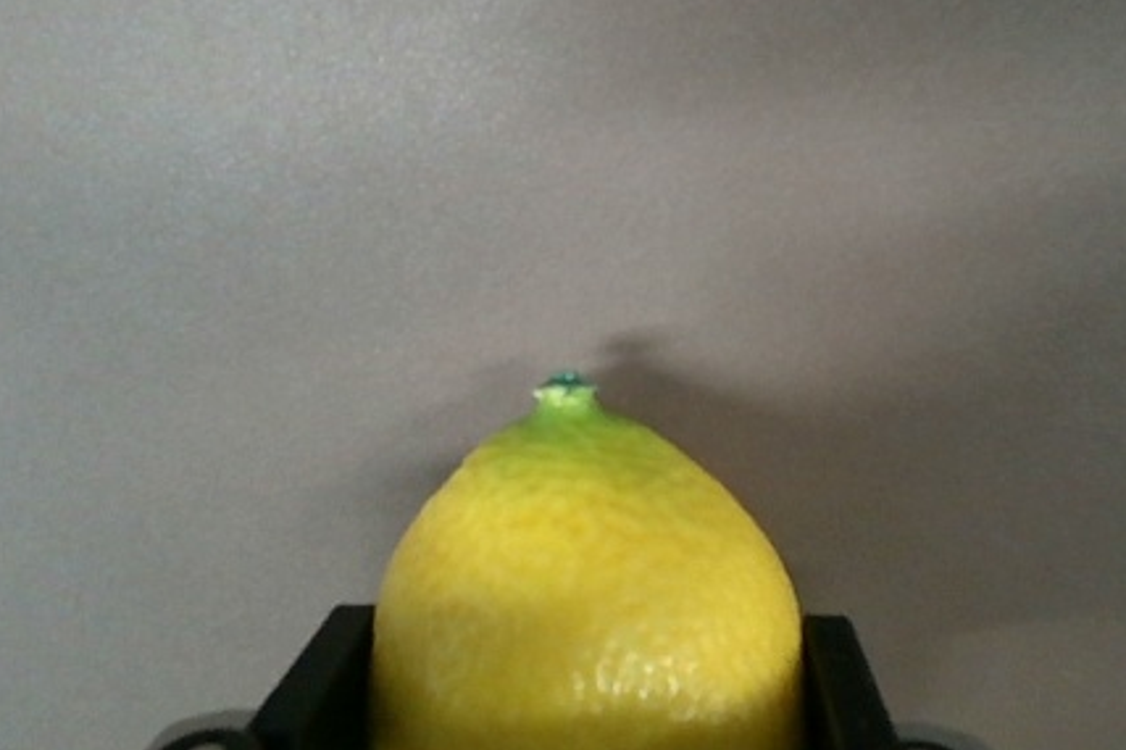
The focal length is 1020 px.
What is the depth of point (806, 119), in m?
0.147
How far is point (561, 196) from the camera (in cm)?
15.4
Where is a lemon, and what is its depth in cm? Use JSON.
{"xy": [585, 643], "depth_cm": 12.4}
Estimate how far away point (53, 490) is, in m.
0.177
